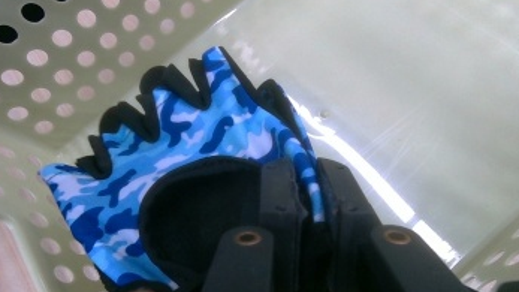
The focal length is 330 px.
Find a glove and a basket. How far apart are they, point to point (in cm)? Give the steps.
Glove: pixel (226, 122), depth ≈ 10.4 cm
Basket: pixel (431, 77), depth ≈ 16.9 cm
Gap in the image plane ≈ 10.3 cm
Depth gap = 16.9 - 10.4 = 6.5 cm
Distance = √(gap in the image plane² + depth gap²) = √(10.3² + 6.5²) = 12.2 cm
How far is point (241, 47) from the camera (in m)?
0.198
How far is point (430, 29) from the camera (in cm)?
17.7
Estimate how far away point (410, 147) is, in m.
0.161
